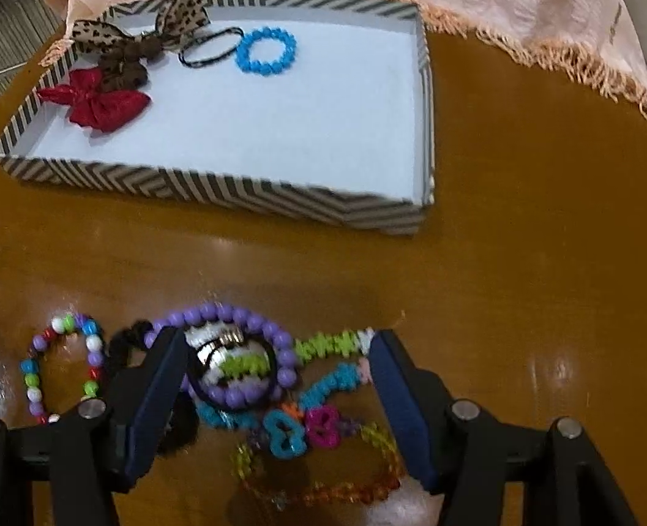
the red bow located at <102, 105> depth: 246 millimetres.
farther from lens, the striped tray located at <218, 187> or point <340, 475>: The striped tray located at <218, 187>.
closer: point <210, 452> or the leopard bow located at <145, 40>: Point <210, 452>.
